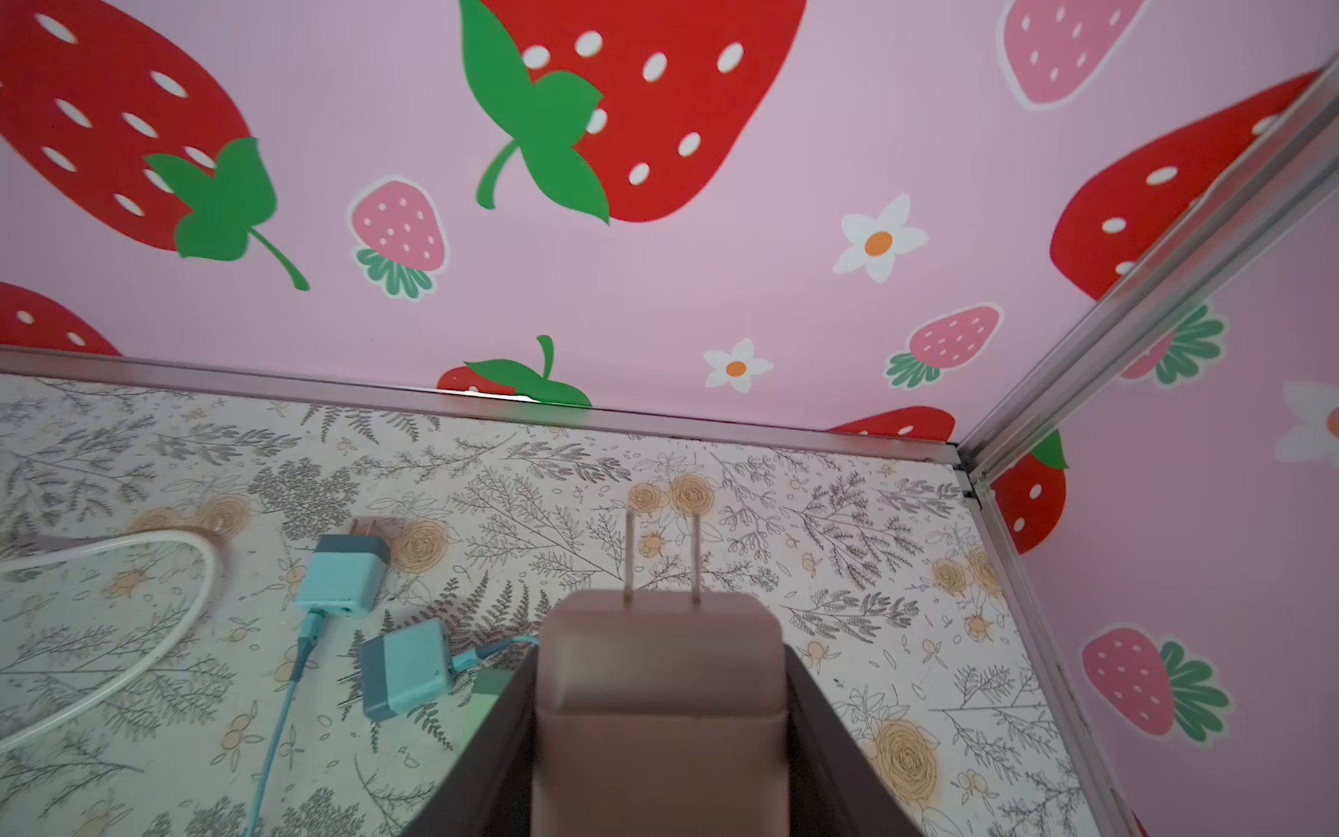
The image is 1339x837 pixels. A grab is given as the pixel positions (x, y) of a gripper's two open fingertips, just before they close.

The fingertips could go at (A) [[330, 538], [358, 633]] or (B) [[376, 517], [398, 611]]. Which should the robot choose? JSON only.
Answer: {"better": "A", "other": "slips"}

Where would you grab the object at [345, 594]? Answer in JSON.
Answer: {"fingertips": [[283, 656], [331, 656]]}

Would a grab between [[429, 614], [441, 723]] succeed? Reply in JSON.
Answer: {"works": true}

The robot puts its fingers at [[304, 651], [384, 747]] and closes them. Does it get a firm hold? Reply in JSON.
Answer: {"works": false, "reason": "slips"}

